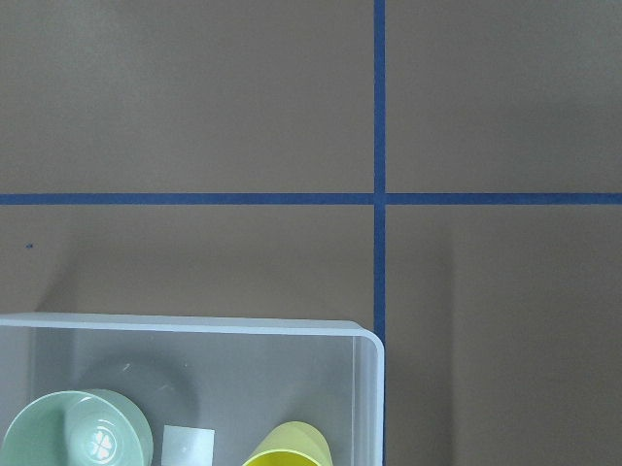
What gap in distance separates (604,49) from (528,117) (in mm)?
88

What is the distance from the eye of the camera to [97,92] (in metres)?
0.415

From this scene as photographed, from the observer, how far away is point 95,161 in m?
0.412

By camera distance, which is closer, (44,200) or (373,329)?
(373,329)

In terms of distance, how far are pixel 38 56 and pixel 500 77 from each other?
42.1 cm

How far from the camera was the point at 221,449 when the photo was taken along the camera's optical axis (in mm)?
391

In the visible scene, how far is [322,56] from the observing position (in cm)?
40.2

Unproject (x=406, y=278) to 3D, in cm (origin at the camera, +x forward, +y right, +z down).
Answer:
(38.8, 8.2, 3.6)

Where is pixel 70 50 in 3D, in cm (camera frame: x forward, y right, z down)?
(41.9, -22.4, -17.2)

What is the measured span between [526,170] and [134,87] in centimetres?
35.4

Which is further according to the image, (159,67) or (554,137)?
(159,67)

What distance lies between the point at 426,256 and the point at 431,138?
10.3 cm

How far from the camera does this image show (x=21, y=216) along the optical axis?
41.5 centimetres

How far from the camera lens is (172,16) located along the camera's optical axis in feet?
1.356

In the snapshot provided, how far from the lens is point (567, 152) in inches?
15.05

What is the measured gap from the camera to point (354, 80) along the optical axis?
0.399 metres

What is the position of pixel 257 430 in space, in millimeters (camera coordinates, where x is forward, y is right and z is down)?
(390, -47, 168)

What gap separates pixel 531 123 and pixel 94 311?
41.7 cm

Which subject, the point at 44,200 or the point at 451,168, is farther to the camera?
the point at 44,200

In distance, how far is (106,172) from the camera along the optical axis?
411mm

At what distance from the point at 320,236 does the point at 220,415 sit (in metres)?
0.178
